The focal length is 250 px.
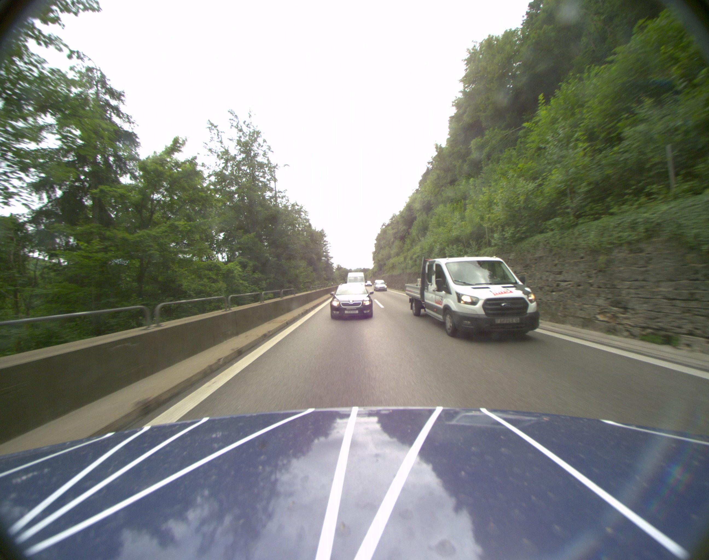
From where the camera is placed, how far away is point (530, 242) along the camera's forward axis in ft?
31.5

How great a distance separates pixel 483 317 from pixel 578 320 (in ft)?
8.01

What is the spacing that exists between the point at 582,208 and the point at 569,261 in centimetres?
156

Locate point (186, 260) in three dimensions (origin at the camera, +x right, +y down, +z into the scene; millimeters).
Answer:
(-7835, -1011, 11490)

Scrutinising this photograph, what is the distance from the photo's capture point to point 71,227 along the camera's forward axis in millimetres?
12510

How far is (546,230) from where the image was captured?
9123mm

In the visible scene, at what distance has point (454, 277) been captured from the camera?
372 inches

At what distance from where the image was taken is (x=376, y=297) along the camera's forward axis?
947 inches

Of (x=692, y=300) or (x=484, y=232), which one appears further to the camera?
(x=484, y=232)

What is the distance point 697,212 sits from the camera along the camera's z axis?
478 centimetres

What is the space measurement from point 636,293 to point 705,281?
3.44ft

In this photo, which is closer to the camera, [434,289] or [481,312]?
[481,312]

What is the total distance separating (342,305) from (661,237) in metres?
8.59

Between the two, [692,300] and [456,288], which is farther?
[456,288]

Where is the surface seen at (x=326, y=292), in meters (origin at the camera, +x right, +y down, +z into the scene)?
(-3.14, 1.10, 26.71)

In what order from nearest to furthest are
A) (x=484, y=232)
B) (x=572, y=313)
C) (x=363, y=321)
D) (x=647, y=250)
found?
(x=647, y=250), (x=572, y=313), (x=363, y=321), (x=484, y=232)

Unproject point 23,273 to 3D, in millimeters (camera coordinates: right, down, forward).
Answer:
(-17633, -501, 13211)

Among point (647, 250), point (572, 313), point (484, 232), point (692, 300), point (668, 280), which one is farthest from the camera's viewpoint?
point (484, 232)

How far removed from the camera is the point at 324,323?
9.98 meters

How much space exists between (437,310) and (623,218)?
535 centimetres

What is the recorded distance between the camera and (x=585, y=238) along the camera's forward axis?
23.3 feet

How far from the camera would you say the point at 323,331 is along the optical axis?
27.6ft

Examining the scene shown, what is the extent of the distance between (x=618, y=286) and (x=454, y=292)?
366 centimetres
